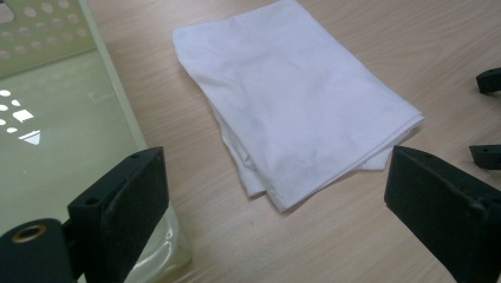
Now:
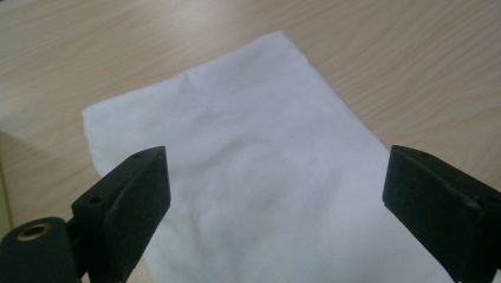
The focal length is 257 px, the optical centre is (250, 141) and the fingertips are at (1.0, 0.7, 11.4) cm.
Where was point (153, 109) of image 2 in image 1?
[214, 32]
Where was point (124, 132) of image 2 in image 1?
[197, 42]
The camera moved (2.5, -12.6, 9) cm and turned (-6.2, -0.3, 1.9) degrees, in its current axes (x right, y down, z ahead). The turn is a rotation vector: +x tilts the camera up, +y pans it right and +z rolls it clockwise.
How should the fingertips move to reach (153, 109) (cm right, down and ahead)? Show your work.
In image 1: (214, 32)
Lens distortion: small
With the camera's turn undone = (214, 32) rotated by (6.2, 0.3, -1.9) degrees = (209, -1)
Disparity in y = -1 − 109 = -110 px
Pixels from centre = -1 − 141 = -142 px
Depth = (focal length × move down − pixels from centre × move ahead) / disparity = (257 × (-12.6) − (-142) × 9) / (-110) = (-3238.2 − (-1278)) / (-110) = -1960.2 / (-110) = 17.8 cm
Right of the camera = (x − centre x) × depth / focal length = (153 − 250) × 17.8 / 257 = -6.7 cm
Down from the camera = (y − centre y) × depth / focal length = (109 − 141) × 17.8 / 257 = -2.2 cm
Offset = (right, down, depth) − fingertips = (-6.7, -2.2, 17.8) − (1.0, 0.7, 11.4) = (-7.7, -2.9, 6.4) cm
Between the fingers? no
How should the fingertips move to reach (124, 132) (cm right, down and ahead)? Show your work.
In image 1: (197, 42)
Lens distortion: small
With the camera's turn undone = (197, 42) rotated by (6.2, 0.3, -1.9) degrees = (192, 11)
Disparity in y = 11 − 132 = -121 px
Pixels from centre = 11 − 141 = -130 px
Depth = (focal length × move down − pixels from centre × move ahead) / disparity = (257 × (-12.6) − (-130) × 9) / (-121) = (-3238.2 − (-1170)) / (-121) = -2068.2 / (-121) = 17.1 cm
Right of the camera = (x − centre x) × depth / focal length = (124 − 250) × 17.1 / 257 = -8.4 cm
Down from the camera = (y − centre y) × depth / focal length = (132 − 141) × 17.1 / 257 = -0.6 cm
Offset = (right, down, depth) − fingertips = (-8.4, -0.6, 17.1) − (1.0, 0.7, 11.4) = (-9.4, -1.3, 5.7) cm
Between the fingers? no
